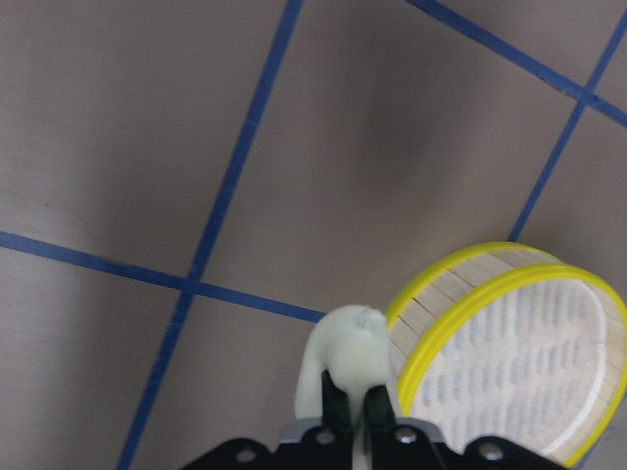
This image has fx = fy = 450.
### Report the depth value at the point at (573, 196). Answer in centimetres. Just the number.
38.8

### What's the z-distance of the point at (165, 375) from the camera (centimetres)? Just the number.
33.5

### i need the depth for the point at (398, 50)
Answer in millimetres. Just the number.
309

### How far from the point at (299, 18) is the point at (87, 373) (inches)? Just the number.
11.1

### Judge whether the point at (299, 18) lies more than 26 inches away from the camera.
no

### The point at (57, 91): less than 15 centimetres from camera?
no

